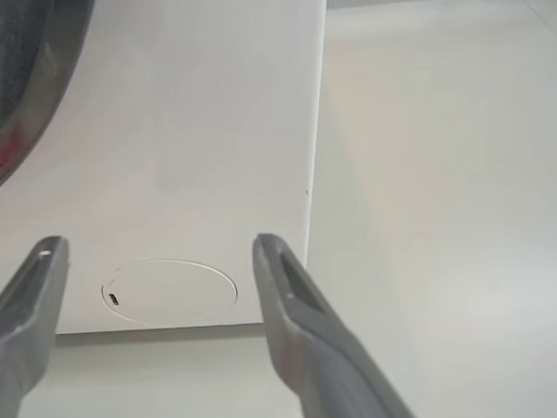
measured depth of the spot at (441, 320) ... 49.0 centimetres.
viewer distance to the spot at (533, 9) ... 92.5 centimetres.
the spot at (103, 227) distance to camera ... 31.8 centimetres.
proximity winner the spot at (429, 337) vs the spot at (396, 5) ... The spot at (429, 337).
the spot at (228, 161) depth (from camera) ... 29.2 centimetres.
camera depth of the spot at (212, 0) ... 22.0 centimetres.
